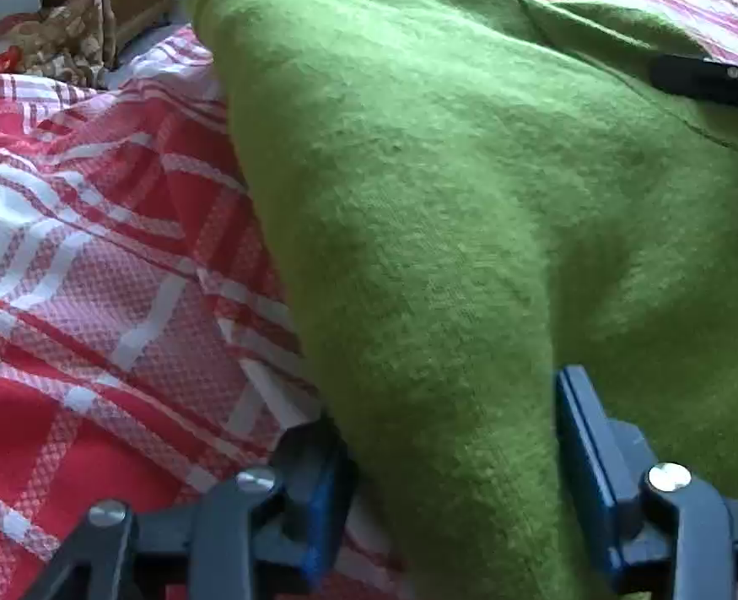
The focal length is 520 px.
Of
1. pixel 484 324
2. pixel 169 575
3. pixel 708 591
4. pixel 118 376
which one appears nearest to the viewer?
pixel 708 591

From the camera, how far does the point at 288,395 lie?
0.132 metres

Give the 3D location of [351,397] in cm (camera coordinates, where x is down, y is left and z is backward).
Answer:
(1.8, 0.3, -9.3)

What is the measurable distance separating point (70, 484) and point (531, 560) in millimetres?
106

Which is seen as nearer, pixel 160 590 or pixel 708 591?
pixel 708 591

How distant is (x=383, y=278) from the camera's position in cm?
9.5

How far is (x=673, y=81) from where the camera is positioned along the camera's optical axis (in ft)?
0.555

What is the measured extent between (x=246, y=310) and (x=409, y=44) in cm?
10.0

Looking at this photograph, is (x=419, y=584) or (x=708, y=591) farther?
(x=419, y=584)

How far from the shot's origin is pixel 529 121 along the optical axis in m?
0.136

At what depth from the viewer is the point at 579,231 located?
123mm

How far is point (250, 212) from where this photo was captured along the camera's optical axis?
16.4 centimetres

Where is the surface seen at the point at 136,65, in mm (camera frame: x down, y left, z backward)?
(-117, 127, -231)

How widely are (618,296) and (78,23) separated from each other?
144.5 cm

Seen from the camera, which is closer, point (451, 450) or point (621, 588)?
point (621, 588)

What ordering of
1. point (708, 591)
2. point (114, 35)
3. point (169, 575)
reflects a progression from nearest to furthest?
1. point (708, 591)
2. point (169, 575)
3. point (114, 35)

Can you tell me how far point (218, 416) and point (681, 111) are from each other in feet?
0.622

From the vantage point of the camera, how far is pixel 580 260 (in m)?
0.122

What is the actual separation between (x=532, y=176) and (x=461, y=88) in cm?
3.5

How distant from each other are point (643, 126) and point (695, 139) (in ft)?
0.075

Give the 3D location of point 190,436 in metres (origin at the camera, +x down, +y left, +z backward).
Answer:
(0.036, 0.048, -0.128)

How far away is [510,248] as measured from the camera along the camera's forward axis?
0.349 ft

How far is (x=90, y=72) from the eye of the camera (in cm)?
112.1
